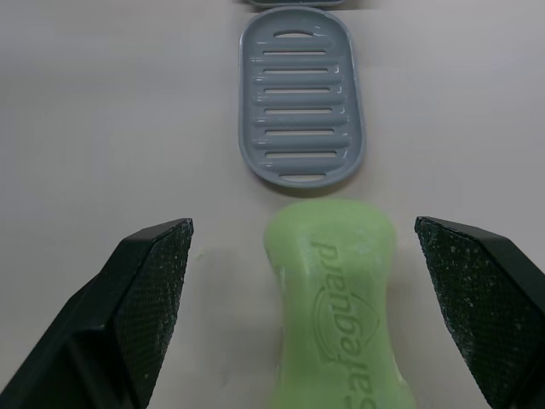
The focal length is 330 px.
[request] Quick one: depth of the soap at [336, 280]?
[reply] ~9.9 cm
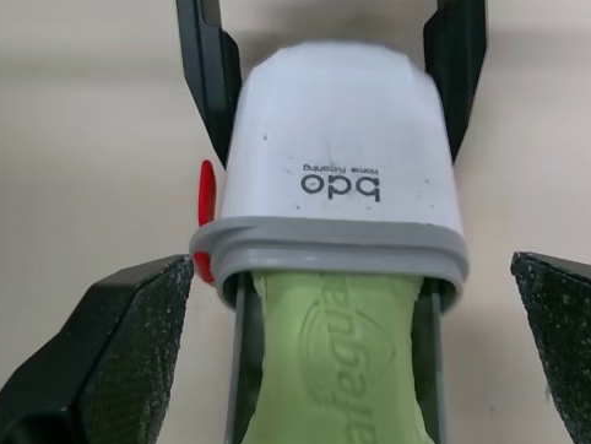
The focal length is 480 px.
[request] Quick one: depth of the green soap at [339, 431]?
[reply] ~8.7 cm
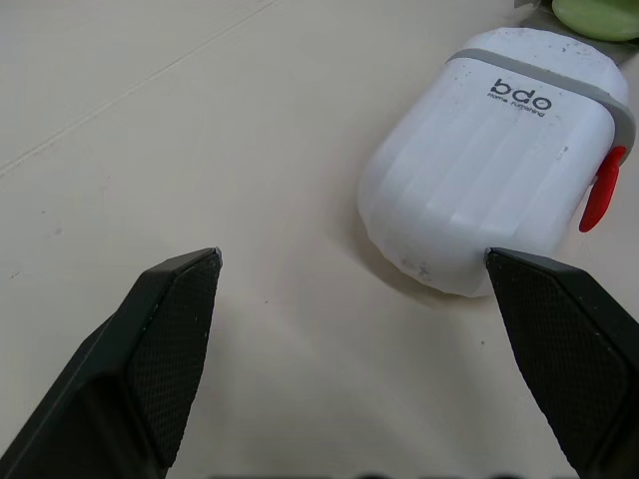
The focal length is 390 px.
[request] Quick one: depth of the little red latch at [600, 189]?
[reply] ~12.9 cm
